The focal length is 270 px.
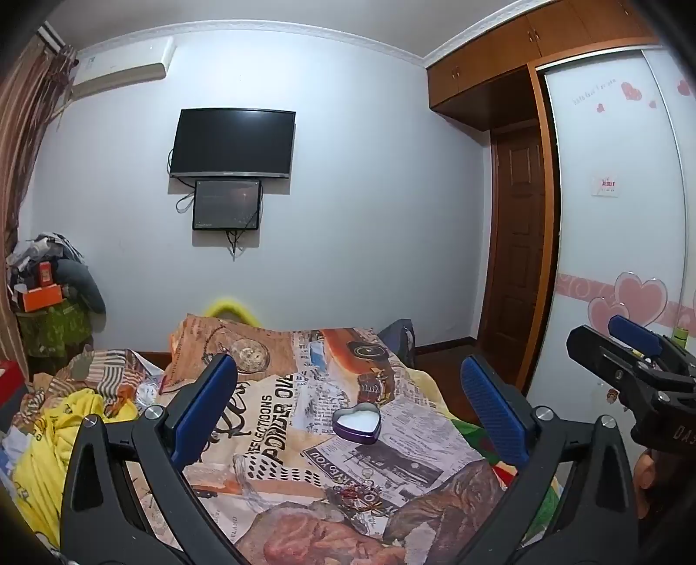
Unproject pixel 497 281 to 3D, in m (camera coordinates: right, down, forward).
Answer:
(1.267, 0.015, 2.031)

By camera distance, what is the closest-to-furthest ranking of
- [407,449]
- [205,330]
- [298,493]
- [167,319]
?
[298,493], [407,449], [205,330], [167,319]

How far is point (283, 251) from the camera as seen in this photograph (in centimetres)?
157.6

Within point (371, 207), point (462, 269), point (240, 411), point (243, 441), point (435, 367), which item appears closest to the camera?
point (243, 441)

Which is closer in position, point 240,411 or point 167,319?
point 240,411

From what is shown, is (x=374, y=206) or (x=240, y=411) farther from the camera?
(x=374, y=206)

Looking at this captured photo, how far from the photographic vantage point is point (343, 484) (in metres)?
0.33

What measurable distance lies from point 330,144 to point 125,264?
150.3cm

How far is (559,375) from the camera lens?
94.7 centimetres

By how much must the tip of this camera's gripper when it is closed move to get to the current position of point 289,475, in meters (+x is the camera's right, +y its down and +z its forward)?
(-0.092, 0.267, 0.193)

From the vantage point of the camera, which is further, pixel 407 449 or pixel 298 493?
pixel 407 449

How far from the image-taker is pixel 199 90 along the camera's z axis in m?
1.17

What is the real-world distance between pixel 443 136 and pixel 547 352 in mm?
1749

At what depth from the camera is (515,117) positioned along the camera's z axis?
1.51 meters

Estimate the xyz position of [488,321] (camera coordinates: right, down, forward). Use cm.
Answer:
(123.2, 36.6, 212.4)

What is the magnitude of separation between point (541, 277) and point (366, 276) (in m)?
1.11

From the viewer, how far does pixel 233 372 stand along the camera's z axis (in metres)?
0.10

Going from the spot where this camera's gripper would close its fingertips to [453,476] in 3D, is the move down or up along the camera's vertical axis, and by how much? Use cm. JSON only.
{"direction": "down", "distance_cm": 28.8}

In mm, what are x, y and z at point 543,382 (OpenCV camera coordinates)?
(1000, 527, 1037)

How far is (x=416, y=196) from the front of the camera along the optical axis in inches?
72.64

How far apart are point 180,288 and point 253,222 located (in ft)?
1.98

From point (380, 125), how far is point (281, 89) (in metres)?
0.73

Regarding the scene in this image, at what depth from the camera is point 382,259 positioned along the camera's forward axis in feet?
5.99

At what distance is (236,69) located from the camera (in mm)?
1221

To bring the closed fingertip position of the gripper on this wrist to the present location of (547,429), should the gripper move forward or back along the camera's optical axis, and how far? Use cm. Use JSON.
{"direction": "back", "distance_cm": 7.7}

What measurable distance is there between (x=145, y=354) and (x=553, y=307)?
185.7cm

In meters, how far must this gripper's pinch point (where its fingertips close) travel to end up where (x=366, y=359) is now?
0.80
